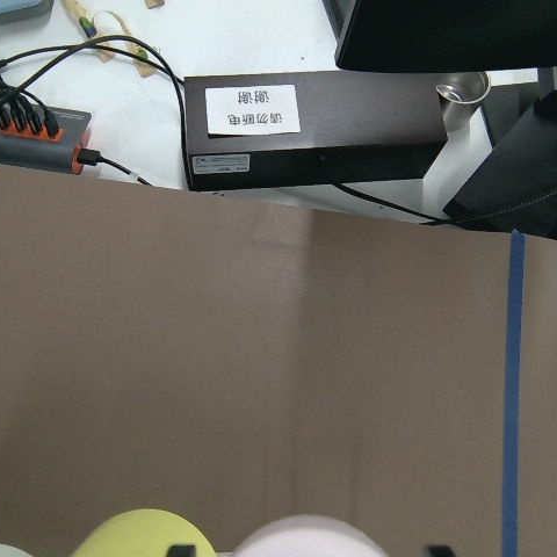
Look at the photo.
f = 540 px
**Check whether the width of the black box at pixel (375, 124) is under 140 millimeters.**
Yep

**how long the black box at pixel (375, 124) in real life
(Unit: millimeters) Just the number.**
223

